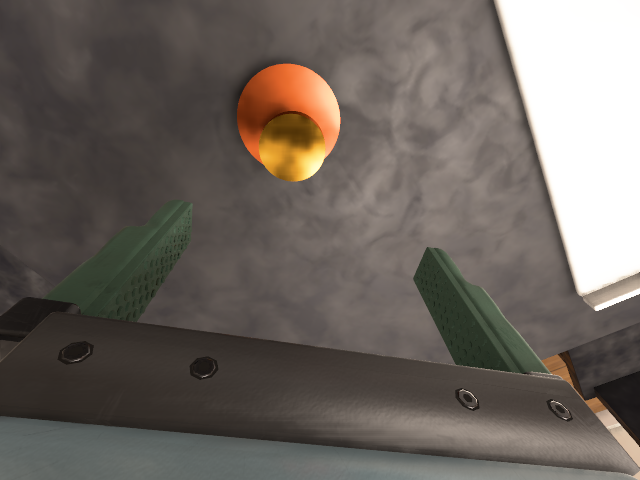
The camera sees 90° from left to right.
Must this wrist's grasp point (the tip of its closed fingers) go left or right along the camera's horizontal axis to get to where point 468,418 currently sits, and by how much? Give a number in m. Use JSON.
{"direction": "right", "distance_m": 0.032}

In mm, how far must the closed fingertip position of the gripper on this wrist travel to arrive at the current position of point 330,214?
144

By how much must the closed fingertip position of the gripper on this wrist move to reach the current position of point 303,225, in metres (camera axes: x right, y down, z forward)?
(-0.011, -0.015, 0.146)

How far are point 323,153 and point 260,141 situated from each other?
0.150 ft

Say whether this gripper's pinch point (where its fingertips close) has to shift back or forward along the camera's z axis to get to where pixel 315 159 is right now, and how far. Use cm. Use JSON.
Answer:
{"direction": "forward", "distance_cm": 8.1}

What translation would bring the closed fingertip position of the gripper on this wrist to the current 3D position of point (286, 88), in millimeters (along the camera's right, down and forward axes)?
(-20, -109, 72)

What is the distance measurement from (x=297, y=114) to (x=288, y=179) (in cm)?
4.7

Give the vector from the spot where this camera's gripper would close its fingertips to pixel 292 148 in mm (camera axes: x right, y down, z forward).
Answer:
(-16, -68, 76)

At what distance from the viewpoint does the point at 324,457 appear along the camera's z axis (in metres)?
0.047

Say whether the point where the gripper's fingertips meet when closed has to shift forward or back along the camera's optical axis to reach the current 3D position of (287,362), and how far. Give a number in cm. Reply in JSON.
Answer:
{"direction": "back", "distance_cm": 9.2}

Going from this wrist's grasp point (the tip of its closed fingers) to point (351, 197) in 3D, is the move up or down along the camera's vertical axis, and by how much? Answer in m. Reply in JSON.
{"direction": "up", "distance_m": 0.040}

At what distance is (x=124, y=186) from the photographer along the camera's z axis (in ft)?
0.903

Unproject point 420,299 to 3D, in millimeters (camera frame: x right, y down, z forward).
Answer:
(109, 65, 346)

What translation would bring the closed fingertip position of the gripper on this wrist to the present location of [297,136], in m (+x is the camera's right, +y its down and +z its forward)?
(-0.012, -0.075, 0.072)

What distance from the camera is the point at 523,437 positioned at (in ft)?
0.189

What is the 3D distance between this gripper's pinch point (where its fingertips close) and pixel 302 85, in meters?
0.132

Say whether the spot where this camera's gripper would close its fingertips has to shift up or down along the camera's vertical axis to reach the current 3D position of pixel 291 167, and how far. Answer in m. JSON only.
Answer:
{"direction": "up", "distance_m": 0.055}

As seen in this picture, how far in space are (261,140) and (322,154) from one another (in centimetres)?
4.5

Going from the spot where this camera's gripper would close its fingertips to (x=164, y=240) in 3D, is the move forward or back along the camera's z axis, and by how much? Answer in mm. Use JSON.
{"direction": "back", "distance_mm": 39}

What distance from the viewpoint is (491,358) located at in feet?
0.327
